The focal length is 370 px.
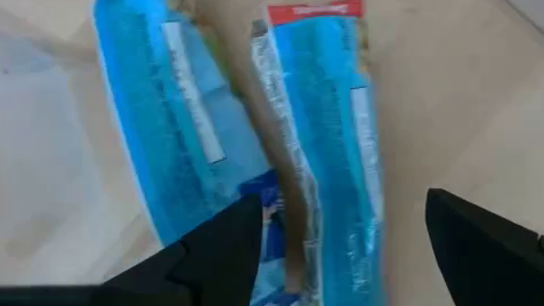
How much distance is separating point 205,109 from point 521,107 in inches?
4.32

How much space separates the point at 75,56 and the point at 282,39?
0.283 feet

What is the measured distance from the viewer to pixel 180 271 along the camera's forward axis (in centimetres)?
6.5

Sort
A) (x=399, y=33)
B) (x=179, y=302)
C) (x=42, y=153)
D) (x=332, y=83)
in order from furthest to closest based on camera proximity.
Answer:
(x=42, y=153) > (x=399, y=33) > (x=332, y=83) > (x=179, y=302)

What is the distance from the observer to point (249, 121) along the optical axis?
0.118 meters

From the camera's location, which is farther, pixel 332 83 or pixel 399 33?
pixel 399 33

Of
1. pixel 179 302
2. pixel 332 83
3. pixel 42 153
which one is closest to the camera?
pixel 179 302

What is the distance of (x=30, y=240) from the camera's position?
0.154 meters

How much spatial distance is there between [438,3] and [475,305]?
0.099m

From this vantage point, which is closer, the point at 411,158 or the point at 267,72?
the point at 267,72

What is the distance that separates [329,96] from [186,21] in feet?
0.158

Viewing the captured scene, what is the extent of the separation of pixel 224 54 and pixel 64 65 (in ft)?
0.200

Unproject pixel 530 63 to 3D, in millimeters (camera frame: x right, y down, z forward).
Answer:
(92, -32, 121)

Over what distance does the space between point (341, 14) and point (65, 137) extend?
0.370ft

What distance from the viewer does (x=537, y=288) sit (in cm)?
5.9

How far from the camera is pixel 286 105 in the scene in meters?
0.106

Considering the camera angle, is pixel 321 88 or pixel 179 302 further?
pixel 321 88

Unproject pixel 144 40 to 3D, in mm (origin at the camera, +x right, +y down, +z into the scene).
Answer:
(-37, -33, 111)

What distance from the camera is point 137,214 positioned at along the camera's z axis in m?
0.147

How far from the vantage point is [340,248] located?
11.1 cm

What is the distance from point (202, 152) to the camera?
112 millimetres

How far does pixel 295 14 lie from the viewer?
10.4 centimetres

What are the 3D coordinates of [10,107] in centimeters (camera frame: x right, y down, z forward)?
(-9.9, -1.7, 14.9)
